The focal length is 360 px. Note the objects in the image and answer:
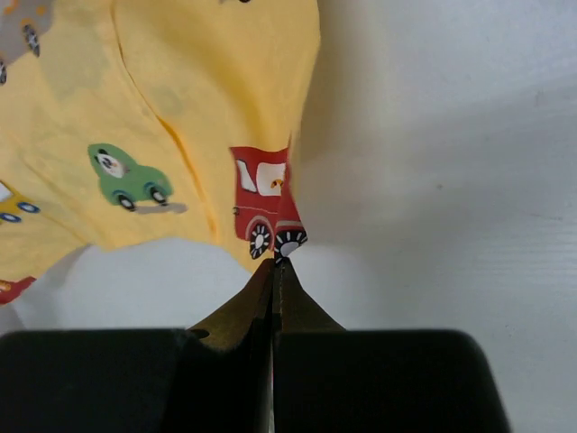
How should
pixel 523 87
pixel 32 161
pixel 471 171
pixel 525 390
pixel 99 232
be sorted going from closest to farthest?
pixel 523 87
pixel 471 171
pixel 525 390
pixel 32 161
pixel 99 232

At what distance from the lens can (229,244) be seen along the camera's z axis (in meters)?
0.269

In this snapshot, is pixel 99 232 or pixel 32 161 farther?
pixel 99 232

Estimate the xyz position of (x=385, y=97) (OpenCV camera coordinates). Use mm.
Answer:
(47, -60, 175)

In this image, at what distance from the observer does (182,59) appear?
0.672 ft

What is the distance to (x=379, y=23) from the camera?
164 mm

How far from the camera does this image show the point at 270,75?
0.193 meters

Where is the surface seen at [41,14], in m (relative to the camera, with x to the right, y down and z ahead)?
(-0.170, -0.140, 0.241)

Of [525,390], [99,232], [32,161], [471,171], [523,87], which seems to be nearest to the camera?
[523,87]

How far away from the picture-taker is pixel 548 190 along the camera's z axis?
0.154 m

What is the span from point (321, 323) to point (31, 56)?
300mm

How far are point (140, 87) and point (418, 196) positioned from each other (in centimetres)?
18.2

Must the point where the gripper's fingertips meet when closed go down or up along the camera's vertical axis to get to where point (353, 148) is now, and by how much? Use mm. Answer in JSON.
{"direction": "up", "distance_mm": 58}

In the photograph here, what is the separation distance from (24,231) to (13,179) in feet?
0.226

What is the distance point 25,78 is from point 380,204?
0.279m

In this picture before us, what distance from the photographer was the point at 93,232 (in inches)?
13.91

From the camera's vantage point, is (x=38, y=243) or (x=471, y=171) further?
(x=38, y=243)

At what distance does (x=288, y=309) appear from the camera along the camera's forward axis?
0.090m

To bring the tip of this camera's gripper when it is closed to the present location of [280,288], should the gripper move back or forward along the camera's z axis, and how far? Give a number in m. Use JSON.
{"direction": "back", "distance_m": 0.042}

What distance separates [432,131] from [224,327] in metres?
0.139

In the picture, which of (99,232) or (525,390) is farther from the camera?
(99,232)

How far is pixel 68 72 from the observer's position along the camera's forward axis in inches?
9.73

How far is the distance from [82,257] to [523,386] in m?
0.446

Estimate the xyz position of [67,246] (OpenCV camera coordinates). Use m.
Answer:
(-0.251, 0.031, 0.396)

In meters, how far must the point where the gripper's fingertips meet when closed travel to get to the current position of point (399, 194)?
0.082

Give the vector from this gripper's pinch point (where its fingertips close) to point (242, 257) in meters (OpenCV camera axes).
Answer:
(-0.030, 0.009, 0.117)

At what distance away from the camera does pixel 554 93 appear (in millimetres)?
141
